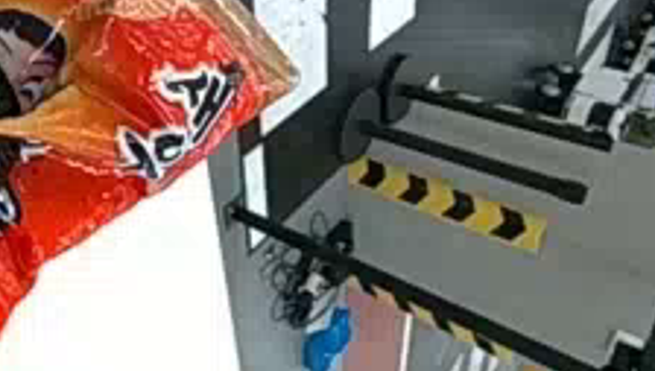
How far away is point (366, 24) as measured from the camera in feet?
8.227

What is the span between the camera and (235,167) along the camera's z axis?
6.644 feet

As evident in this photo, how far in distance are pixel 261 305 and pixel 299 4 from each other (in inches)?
46.20

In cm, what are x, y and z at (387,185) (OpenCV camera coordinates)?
(23.6, -0.5, 273.0)

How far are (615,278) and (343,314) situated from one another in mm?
1246

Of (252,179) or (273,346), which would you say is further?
(273,346)

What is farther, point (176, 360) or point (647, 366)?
point (647, 366)

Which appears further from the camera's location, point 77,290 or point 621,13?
point 621,13

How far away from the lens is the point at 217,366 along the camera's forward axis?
763 mm

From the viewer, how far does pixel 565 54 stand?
247.36 inches

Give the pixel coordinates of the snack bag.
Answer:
(103,56)

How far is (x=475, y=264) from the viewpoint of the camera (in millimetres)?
2692

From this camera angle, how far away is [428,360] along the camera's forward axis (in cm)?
557.7

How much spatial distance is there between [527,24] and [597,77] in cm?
162.6

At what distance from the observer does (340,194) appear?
9.311 feet

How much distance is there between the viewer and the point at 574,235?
98.16 inches

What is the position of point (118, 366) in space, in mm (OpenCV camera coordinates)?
(-198, 172, 592)

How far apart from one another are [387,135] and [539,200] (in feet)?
2.052
